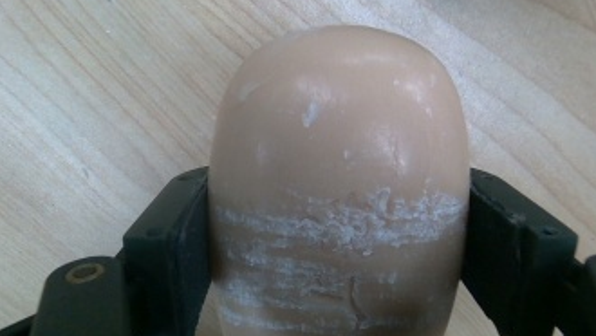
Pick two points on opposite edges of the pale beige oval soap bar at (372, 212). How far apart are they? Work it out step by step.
Real span ≈ 5.3 cm
Opposite edges: (210, 212), (465, 212)
Span in pixels = 465 - 210 = 255 px
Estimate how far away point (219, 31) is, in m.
0.115
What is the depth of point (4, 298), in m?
0.133
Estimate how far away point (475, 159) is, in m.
0.128
